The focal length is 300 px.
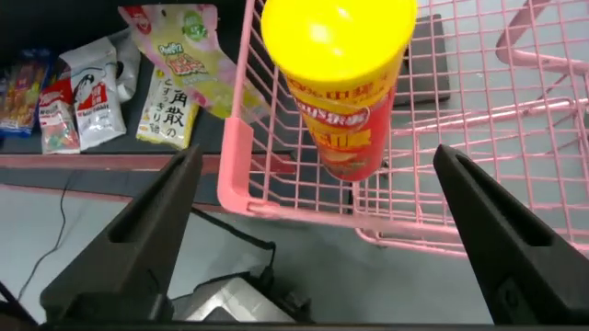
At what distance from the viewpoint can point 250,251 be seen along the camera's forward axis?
100.9 cm

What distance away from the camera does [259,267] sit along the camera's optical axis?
3.242ft

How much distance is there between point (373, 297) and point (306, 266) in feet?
0.691

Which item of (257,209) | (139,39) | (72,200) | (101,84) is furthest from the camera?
(72,200)

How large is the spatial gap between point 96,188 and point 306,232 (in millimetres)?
881

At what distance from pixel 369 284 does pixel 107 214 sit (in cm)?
108.9

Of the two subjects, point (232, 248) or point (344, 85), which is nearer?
point (344, 85)

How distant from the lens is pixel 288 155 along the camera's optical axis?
1.578 feet

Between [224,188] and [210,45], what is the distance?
20.3 cm

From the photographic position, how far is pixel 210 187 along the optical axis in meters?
1.005

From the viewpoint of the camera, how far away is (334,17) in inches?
5.11

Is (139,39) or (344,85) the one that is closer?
(344,85)

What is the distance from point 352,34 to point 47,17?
861 mm

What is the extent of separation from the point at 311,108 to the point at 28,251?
1820 mm

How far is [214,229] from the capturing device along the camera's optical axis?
1073 millimetres

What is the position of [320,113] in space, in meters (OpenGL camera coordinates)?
(0.016, 0.031, -0.173)

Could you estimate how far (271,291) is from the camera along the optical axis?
95.7cm

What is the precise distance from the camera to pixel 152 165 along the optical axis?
616 mm

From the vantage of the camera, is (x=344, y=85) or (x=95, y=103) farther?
(x=95, y=103)

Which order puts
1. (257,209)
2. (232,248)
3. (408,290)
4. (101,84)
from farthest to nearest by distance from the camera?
(232,248) > (408,290) > (101,84) > (257,209)

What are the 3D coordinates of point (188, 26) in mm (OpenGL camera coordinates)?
(-122, 167, -358)

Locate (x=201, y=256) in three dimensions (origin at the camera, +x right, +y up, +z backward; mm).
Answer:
(-322, -316, -1080)

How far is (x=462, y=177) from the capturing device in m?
0.106
